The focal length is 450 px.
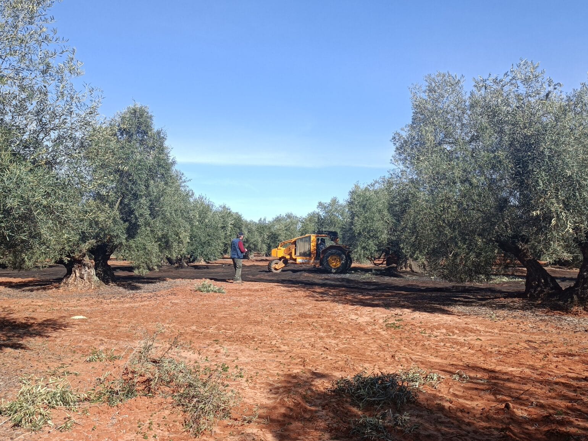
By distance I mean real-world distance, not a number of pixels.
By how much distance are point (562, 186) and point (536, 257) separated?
11.3ft

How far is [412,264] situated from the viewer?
32171 mm

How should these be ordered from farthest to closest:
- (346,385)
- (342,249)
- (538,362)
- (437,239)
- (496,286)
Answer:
(342,249) > (496,286) > (437,239) > (538,362) > (346,385)

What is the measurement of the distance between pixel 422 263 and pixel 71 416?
22027 mm

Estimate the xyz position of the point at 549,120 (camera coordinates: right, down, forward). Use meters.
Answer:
(7.39, -2.90, 13.10)

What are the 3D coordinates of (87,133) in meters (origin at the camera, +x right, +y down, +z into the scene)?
(-4.71, -1.97, 10.27)

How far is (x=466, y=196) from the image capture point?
14752 mm

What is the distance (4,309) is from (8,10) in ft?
32.7

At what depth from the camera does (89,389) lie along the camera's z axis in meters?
6.86

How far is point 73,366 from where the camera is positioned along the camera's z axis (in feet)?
26.4

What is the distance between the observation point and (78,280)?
65.5ft

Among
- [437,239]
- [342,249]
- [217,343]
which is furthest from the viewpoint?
[342,249]

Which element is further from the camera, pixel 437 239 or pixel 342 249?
pixel 342 249

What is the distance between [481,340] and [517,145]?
21.0 feet

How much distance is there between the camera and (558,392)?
272 inches

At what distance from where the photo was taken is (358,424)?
19.3 ft

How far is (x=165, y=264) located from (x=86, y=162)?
31.9 metres

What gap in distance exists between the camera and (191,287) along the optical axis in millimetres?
21975

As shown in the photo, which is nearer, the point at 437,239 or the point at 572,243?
the point at 572,243

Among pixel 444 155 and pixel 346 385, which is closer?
pixel 346 385

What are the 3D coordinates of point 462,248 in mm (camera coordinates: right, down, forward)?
(5653, 936, 15166)

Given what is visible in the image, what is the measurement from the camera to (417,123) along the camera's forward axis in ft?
86.4

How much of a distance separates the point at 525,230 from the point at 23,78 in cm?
1359
